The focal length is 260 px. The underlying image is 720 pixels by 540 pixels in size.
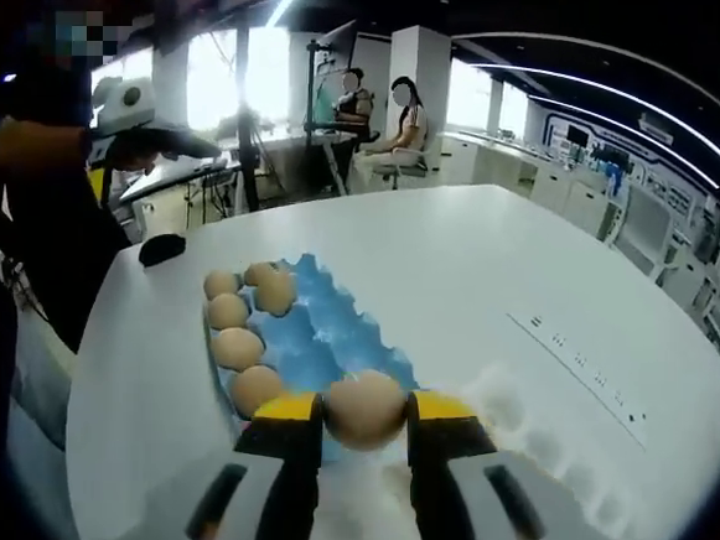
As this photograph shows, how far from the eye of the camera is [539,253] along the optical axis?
0.429 meters

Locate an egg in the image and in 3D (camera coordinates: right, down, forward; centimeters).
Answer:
(363,408), at (0.1, 5.5, 9.4)

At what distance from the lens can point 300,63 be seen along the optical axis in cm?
308.1

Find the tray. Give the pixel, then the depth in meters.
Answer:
(317,338), 0.207 meters

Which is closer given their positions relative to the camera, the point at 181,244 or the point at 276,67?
the point at 181,244

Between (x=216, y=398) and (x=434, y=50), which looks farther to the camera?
(x=434, y=50)

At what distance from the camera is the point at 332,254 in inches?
15.26

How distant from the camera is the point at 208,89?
2.642 metres

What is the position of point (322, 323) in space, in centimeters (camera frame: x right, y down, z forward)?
(-3.4, 5.0, 23.5)

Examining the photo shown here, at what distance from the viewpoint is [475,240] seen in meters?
0.449

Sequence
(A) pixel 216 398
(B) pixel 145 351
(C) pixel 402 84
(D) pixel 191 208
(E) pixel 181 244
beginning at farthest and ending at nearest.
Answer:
(D) pixel 191 208 > (C) pixel 402 84 > (E) pixel 181 244 > (B) pixel 145 351 > (A) pixel 216 398

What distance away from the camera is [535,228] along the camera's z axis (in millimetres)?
533

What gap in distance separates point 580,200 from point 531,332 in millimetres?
2251

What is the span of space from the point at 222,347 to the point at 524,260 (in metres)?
0.468

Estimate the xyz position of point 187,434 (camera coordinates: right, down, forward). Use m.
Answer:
(-0.145, 0.138, 0.151)

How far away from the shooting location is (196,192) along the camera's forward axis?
2710 mm

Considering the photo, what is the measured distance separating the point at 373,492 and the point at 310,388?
9.3 cm

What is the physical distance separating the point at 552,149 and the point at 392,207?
7.076m

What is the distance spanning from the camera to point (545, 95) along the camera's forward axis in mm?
4219
